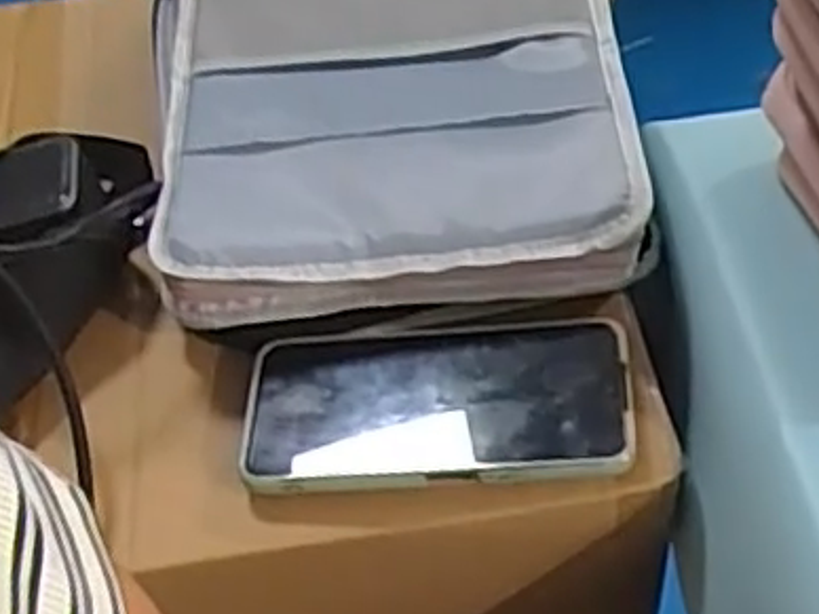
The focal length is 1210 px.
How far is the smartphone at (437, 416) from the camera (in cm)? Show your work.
Opposite edges: (245, 416), (632, 393)
Actual span parallel to the image plane ≈ 16.6 cm
Span in pixels = √((632 - 245)² + (416 - 393)²) = 388 px
Distance = focal length × actual span / span in pixels = 1210 × 16.6 / 388 = 51.8 cm
